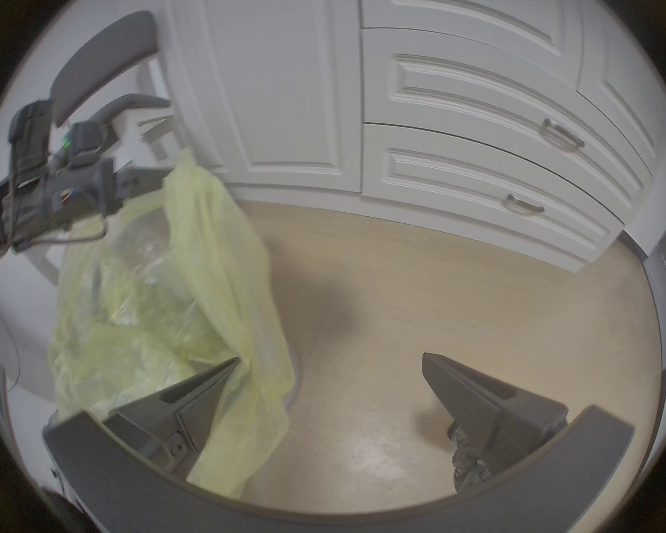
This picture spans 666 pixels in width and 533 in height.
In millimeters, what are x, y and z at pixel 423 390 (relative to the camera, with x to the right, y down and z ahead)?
(161, 220, 272)

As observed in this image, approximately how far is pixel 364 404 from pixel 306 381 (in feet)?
0.367

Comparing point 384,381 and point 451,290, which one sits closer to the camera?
point 384,381

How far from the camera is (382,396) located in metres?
0.276

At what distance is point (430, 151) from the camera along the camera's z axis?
1.013 ft

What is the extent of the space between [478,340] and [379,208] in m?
0.402

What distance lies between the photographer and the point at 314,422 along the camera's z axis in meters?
0.261

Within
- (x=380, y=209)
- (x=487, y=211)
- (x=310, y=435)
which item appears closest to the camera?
(x=310, y=435)

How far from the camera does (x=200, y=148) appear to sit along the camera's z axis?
47.2cm

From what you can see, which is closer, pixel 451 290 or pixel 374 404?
pixel 374 404

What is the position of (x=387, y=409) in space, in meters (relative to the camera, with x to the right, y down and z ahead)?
(0.093, 0.245, 0.263)

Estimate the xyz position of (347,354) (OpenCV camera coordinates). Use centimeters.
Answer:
(2.7, 16.5, 32.8)

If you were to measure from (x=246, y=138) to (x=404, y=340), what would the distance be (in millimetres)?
626

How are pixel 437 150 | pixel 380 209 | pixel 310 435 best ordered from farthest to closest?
pixel 380 209, pixel 437 150, pixel 310 435

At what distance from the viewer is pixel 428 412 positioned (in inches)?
9.77

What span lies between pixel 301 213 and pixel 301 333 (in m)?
0.367

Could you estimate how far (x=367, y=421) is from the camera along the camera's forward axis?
0.834 feet

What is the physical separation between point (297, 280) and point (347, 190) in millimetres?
264

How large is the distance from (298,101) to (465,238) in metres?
0.547

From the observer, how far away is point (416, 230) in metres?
0.485

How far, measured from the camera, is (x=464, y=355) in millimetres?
294

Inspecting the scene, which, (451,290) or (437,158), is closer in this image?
(437,158)

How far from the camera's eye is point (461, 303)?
356 millimetres
